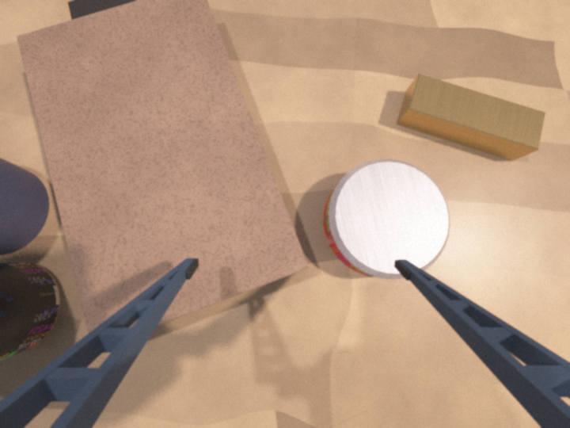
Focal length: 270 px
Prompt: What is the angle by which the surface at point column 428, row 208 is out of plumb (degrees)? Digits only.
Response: 90

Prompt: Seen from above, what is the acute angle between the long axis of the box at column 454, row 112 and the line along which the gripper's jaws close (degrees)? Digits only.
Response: 18

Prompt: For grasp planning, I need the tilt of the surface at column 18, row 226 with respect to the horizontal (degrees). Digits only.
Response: 85

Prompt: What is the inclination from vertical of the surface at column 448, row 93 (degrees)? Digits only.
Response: 90

